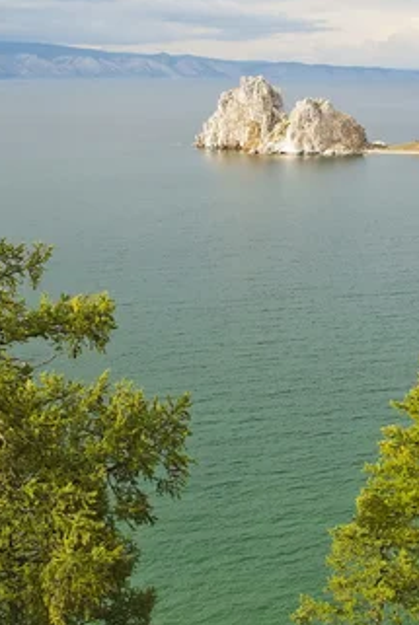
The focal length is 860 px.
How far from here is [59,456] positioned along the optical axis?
66.8ft

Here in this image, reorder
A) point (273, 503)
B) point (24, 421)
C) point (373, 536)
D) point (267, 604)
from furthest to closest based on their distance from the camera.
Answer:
1. point (273, 503)
2. point (267, 604)
3. point (373, 536)
4. point (24, 421)

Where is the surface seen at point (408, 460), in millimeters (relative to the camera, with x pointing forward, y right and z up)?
(29266, 6439, -4757)

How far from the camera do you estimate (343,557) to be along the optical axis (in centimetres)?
3126

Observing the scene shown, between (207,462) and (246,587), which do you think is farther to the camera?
(207,462)

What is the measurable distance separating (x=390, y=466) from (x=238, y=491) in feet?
52.8

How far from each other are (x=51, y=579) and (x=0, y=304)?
6504 millimetres

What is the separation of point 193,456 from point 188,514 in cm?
570

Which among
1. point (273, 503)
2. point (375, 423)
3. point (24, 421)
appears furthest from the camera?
point (375, 423)

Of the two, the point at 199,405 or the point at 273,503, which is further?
the point at 199,405

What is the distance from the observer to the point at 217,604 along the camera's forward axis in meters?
36.7

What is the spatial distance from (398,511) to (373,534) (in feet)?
4.46

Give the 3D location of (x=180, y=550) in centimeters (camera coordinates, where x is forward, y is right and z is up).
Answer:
(4040, -137, -1063)

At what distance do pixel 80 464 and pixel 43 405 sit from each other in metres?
2.21

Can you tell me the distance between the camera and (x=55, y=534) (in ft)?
61.7

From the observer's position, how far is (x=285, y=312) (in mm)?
79328

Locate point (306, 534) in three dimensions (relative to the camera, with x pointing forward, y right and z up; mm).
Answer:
(41341, 4413, -10085)

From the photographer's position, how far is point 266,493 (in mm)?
44486

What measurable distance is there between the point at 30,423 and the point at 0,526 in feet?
8.32

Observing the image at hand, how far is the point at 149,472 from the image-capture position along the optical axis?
21.3m

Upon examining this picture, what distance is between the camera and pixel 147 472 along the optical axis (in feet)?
69.9

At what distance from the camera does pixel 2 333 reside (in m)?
21.0
